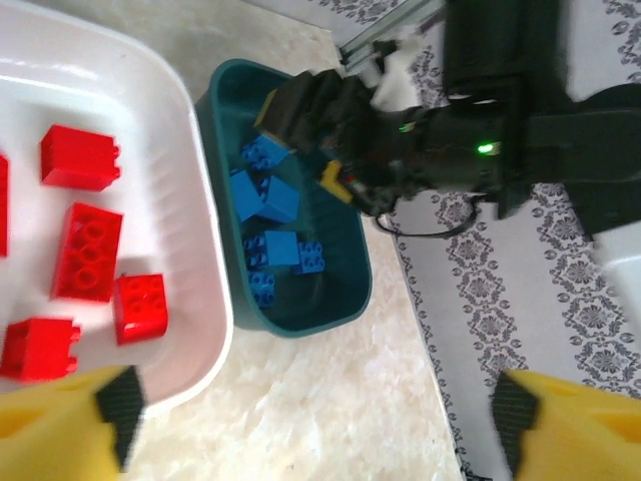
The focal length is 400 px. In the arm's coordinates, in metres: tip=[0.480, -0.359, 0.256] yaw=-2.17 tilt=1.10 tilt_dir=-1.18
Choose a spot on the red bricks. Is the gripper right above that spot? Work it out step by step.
Red bricks: at (88, 251)
Where the gripper would land: (39, 394)
Error right in the picture ≈ 0.002 m
Error up in the picture ≈ 0.089 m
Picture right, in the arm's axes = (cos(yaw), sin(yaw)) = (cos(-2.17), sin(-2.17)) = (-0.564, -0.826)
Picture up, in the arm's axes = (-sin(yaw), cos(yaw)) = (0.826, -0.564)
Move = error right · picture right + error up · picture up = 0.002 · (-0.564, -0.826) + 0.089 · (0.826, -0.564) = (0.072, -0.052) m
Target = tip + move = (0.480, -0.359) + (0.072, -0.052) = (0.552, -0.411) m
Distance to move = √(0.072² + (-0.052)²) = 0.089 m
Lined up (within 0.02 m)? 0.089 ≥ 0.02, so no
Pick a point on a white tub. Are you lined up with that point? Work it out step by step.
White tub: at (190, 140)
Where the gripper would land: (39, 394)
Error right in the picture ≈ 0.040 m
Error up in the picture ≈ 0.177 m
Picture right, in the arm's axes = (cos(yaw), sin(yaw)) = (cos(-2.17), sin(-2.17)) = (-0.564, -0.826)
Picture up, in the arm's axes = (-sin(yaw), cos(yaw)) = (0.826, -0.564)
Move = error right · picture right + error up · picture up = 0.040 · (-0.564, -0.826) + 0.177 · (0.826, -0.564) = (0.124, -0.133) m
Target = tip + move = (0.480, -0.359) + (0.124, -0.133) = (0.604, -0.492) m
Distance to move = √(0.124² + (-0.133)²) = 0.182 m
Lined up (within 0.02 m)? 0.182 ≥ 0.02, so no
